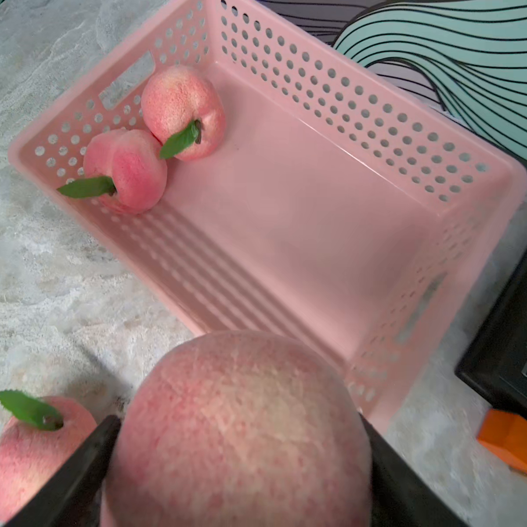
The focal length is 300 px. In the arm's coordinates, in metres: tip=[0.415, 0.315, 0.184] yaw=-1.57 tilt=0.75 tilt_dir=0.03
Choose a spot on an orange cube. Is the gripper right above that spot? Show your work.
Orange cube: pixel (514, 441)
Going straight down, the gripper lands at: (225, 429)
Offset right in the image: about 0.220 m
Offset up in the image: about -0.034 m
Image right, in the arm's axes = (cos(yaw), sin(yaw)) = (cos(-1.57), sin(-1.57)) = (0.001, -1.000)
Image up, in the arm's axes = (-sin(yaw), cos(yaw)) = (1.000, 0.001)
Move = offset right * image right + offset up * image up = 0.220 * (0.001, -1.000) + (-0.034) * (1.000, 0.001) = (-0.034, -0.220) m
Goal = tip + move = (0.415, 0.315) + (-0.034, -0.220) = (0.381, 0.095) m
Distance to move = sqrt((-0.034)^2 + (-0.220)^2) = 0.223 m
Lined up (within 0.02 m)? 0.223 >= 0.02, so no
